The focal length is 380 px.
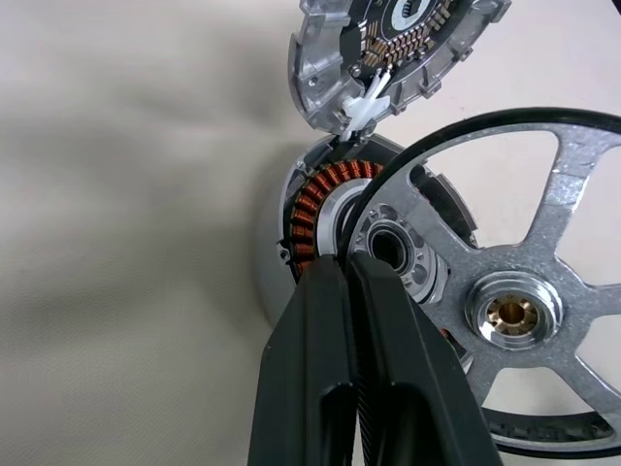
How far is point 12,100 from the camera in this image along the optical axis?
0.122m

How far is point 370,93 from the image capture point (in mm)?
136

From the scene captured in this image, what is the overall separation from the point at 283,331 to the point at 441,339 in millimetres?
28

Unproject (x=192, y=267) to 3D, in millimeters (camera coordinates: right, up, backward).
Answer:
(-40, -11, -129)

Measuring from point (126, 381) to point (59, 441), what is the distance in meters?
0.020

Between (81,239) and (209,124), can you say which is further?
(209,124)

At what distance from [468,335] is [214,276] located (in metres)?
0.082

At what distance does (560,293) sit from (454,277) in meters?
0.022

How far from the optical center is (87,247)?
0.116 m

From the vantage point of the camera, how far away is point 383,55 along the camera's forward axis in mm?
131

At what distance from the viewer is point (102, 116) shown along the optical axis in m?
0.133

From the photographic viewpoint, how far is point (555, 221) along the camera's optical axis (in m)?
0.079

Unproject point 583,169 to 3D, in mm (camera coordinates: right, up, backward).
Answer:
(55, 13, -76)

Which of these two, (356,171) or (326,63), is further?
(356,171)

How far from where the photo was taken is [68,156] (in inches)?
4.85

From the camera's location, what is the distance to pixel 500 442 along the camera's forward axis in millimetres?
88

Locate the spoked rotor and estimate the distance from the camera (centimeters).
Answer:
(509, 311), 8.8 centimeters
